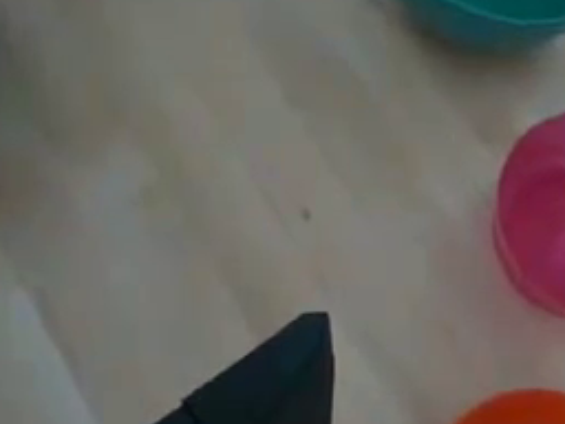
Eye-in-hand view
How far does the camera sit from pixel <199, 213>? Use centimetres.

41.0 cm

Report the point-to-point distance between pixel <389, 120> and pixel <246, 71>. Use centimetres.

9.1 cm

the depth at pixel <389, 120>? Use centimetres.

43.2 cm

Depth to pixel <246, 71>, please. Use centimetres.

44.1 cm

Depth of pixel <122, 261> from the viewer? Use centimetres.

40.0 cm

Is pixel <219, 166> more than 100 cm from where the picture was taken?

no

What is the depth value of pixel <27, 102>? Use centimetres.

43.2 cm

